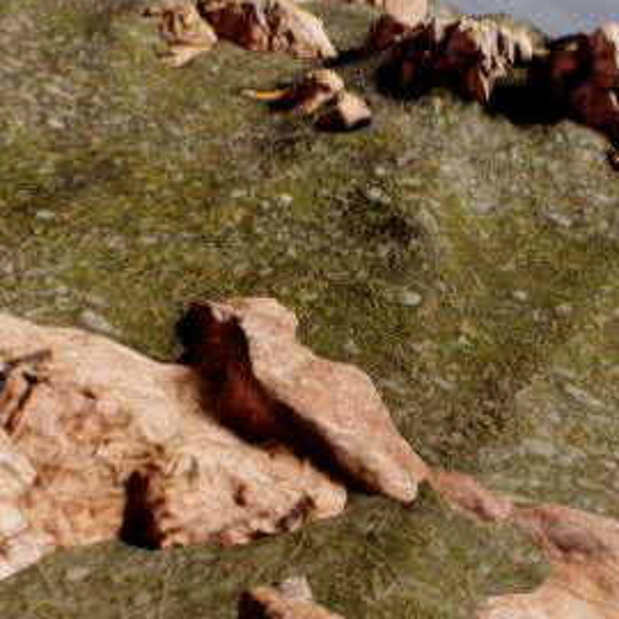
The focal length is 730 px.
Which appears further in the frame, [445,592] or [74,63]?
[74,63]

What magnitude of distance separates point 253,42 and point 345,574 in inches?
2529

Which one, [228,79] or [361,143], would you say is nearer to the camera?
[361,143]

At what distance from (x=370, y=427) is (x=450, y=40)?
4336 centimetres

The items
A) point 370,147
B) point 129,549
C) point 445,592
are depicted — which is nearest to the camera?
point 445,592

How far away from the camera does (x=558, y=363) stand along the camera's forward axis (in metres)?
35.6

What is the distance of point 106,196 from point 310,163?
1399cm

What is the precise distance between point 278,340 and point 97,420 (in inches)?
390

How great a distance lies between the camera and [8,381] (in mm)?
33507

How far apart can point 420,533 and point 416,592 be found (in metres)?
2.84

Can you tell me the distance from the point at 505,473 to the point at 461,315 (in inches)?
529

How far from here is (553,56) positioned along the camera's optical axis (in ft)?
212

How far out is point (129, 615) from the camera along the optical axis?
24376 millimetres

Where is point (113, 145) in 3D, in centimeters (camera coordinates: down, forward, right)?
(-1115, 6002, -1347)

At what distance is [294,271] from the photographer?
45306mm

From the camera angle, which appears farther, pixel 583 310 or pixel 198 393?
pixel 583 310

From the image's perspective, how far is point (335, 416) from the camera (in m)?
30.6

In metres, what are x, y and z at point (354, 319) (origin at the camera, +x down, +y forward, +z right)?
(0.71, 40.43, 2.61)

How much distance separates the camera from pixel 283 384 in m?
33.0

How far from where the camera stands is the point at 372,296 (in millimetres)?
42089

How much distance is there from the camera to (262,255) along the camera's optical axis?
4702 cm

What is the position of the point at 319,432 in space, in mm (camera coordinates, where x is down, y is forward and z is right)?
(5106, 30203, 518)

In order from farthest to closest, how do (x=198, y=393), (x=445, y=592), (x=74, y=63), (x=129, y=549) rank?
(x=74, y=63), (x=198, y=393), (x=129, y=549), (x=445, y=592)
